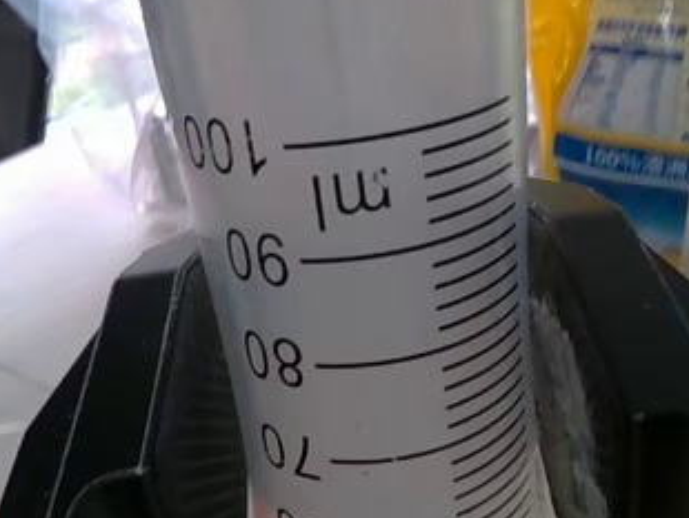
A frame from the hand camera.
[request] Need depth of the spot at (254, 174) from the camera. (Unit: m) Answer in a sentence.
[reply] From the viewpoint of this photo, the spot at (254, 174) is 0.072 m away.
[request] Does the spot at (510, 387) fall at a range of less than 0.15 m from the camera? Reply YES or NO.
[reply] YES.
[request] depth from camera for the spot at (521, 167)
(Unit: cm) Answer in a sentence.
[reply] The spot at (521, 167) sits 7.8 cm from the camera.
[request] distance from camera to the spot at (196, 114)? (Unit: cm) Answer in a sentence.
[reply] The estimated depth of the spot at (196, 114) from the camera is 7.3 cm.
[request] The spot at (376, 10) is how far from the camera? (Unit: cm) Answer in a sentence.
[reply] The spot at (376, 10) appears at a camera distance of 6.6 cm.
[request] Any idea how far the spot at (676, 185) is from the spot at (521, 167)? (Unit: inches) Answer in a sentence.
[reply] Measured point to point, the spot at (676, 185) and the spot at (521, 167) are 12.3 in apart.
